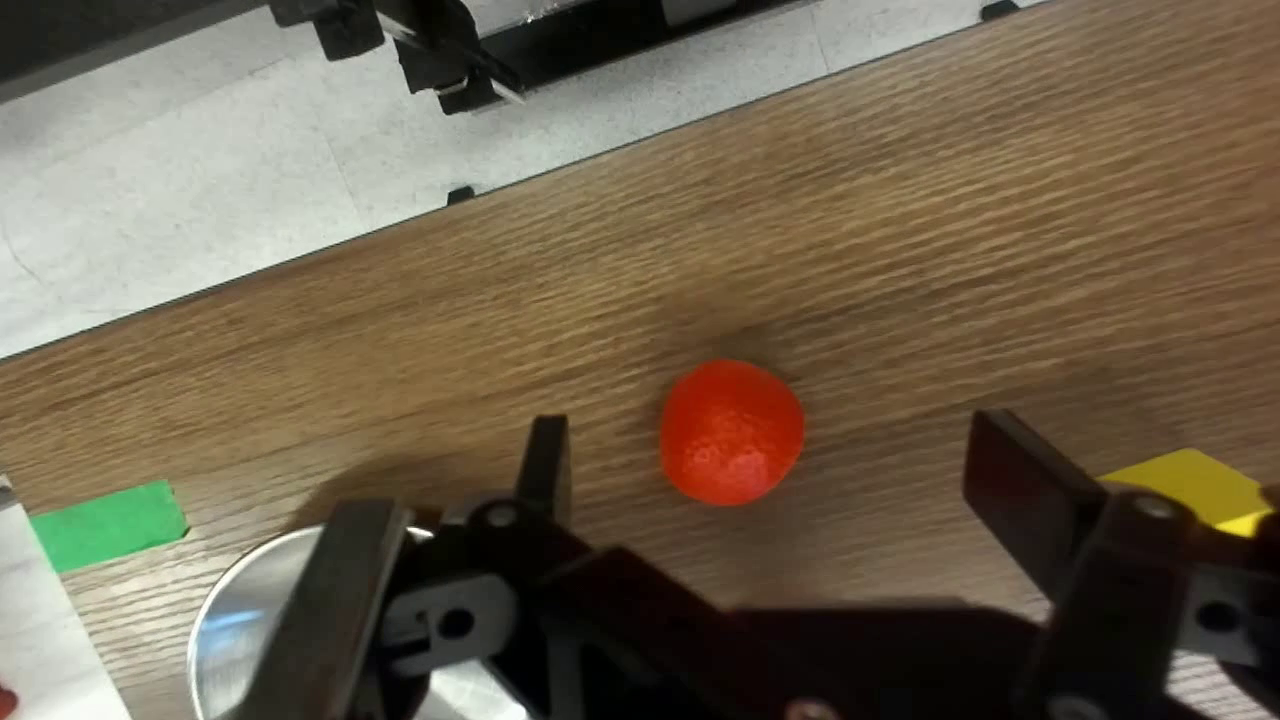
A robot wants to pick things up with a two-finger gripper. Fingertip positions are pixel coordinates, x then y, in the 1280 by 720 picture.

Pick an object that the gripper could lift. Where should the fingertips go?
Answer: [[628, 434], [834, 410]]

